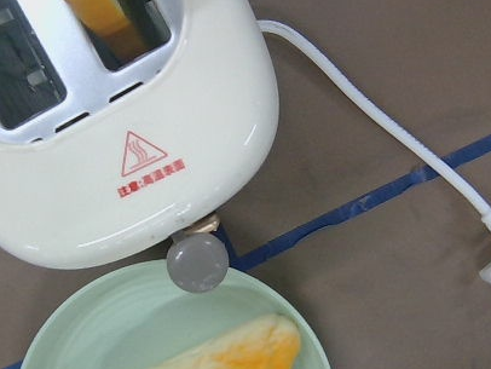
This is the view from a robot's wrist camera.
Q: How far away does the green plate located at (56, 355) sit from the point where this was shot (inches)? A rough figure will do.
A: Approx. 14 in
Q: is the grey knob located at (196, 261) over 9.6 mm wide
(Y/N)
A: Y
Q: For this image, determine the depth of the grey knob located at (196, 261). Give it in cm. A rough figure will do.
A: Approx. 22 cm
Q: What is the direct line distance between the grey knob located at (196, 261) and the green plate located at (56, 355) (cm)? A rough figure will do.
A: Approx. 18 cm
